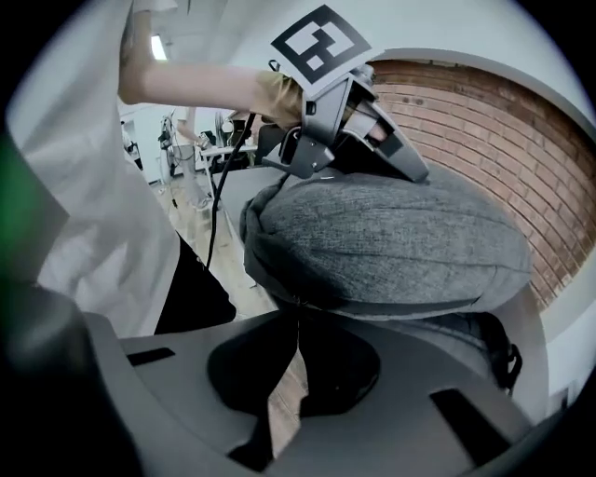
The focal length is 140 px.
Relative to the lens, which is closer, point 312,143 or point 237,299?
point 312,143

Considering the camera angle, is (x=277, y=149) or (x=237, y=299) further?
(x=237, y=299)

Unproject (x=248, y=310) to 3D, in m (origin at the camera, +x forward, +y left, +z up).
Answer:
(0.866, 0.344, -0.482)

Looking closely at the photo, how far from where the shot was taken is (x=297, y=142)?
0.118m

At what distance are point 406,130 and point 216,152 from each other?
70.99 inches

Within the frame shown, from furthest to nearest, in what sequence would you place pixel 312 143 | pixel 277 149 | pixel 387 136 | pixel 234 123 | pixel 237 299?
pixel 234 123
pixel 237 299
pixel 277 149
pixel 312 143
pixel 387 136

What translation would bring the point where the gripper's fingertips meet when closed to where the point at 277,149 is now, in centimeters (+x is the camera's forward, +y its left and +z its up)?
(3.4, 1.7, 15.3)

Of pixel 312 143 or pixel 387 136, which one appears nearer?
pixel 387 136

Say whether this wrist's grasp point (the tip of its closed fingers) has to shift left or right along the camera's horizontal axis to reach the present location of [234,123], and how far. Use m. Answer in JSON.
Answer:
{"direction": "left", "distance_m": 0.814}

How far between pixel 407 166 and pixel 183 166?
2045mm

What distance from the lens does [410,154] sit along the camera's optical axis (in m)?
0.092

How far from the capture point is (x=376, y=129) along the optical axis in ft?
0.290

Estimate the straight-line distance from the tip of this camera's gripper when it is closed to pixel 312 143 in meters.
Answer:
0.140

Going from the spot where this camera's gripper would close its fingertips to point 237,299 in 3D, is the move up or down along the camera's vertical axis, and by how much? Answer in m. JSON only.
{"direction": "down", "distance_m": 0.374}

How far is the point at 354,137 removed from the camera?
0.100 m

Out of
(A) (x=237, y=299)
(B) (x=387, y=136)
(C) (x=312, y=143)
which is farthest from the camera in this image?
(A) (x=237, y=299)

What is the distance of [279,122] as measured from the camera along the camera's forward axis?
4.57 inches

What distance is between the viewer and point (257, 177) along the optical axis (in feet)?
1.632

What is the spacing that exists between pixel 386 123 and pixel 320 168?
0.075 m

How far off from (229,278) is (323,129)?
116.8 cm

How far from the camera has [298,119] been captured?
4.26 inches

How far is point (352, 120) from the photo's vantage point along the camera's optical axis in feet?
0.290

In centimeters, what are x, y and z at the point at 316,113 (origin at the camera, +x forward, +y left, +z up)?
(7.8, -1.2, 8.8)

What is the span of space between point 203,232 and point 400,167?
5.820ft

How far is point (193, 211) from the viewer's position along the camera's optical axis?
1.722 meters

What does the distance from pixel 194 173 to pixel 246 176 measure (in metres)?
1.566

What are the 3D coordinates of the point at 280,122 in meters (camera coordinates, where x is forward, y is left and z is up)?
(0.116, 0.018, 0.116)
